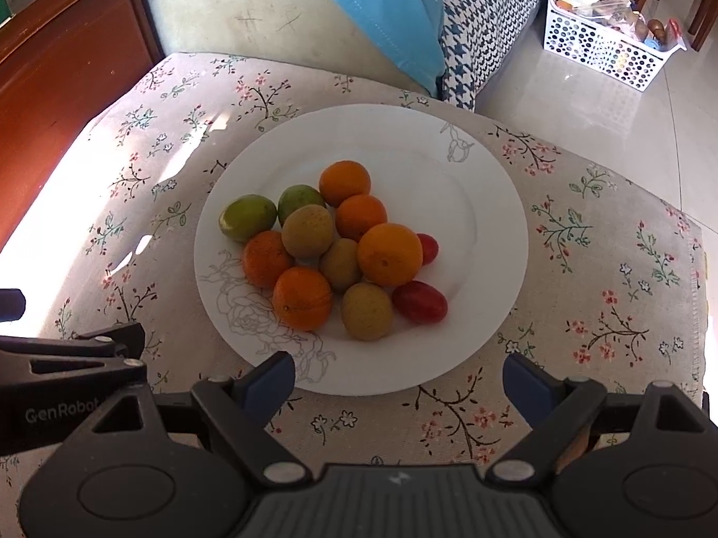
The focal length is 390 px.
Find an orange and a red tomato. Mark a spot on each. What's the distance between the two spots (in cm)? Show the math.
Orange: pixel (390, 253), depth ≈ 19.0 cm
Red tomato: pixel (416, 301), depth ≈ 19.8 cm
Gap across the image ≈ 2.7 cm
Depth gap = 19.8 - 19.0 = 0.8 cm
Straight-line distance = √(gap across the image² + depth gap²) = √(2.7² + 0.8²) = 2.8 cm
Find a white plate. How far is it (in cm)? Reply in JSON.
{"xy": [436, 180], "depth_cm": 25.2}
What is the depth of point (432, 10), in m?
0.256
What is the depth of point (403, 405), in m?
0.196
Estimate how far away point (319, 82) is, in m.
0.299
